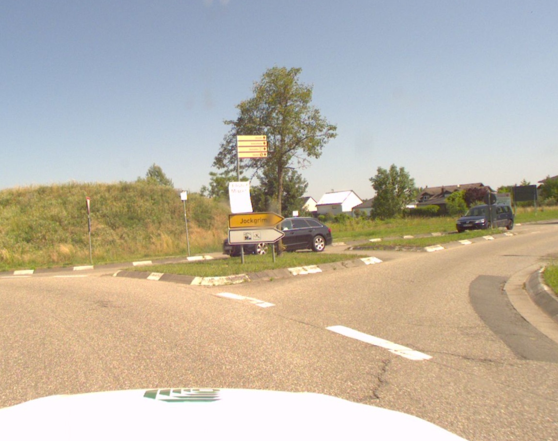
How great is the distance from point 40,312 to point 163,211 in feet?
72.7

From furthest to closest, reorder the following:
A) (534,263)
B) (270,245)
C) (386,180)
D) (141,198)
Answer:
1. (386,180)
2. (141,198)
3. (270,245)
4. (534,263)

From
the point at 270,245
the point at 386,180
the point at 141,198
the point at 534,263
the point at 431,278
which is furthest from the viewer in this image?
the point at 386,180

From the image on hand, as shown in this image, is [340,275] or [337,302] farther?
[340,275]

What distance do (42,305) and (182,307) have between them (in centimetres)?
245

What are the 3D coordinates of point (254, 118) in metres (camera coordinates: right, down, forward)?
(-0.86, -3.11, 14.61)

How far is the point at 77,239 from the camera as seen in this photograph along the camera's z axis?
79.2 feet

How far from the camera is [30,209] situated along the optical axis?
88.2 ft

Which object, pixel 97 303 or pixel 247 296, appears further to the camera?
pixel 247 296

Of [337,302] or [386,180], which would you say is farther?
[386,180]

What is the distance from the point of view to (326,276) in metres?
11.1

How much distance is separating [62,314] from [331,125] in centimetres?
919

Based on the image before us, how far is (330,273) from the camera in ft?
38.0

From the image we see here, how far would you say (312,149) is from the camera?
13307mm

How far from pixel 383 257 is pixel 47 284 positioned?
9.99 meters

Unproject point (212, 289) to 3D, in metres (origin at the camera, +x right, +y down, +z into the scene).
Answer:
(-1.37, 1.37, 9.31)

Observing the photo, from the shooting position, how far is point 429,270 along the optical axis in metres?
12.3

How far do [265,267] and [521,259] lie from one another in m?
7.26

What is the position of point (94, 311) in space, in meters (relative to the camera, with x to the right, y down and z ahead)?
(-2.91, 1.43, 6.99)

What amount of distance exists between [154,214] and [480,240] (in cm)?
1696

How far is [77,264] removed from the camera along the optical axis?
18403mm

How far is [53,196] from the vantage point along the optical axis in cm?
2818

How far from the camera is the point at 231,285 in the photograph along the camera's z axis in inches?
395
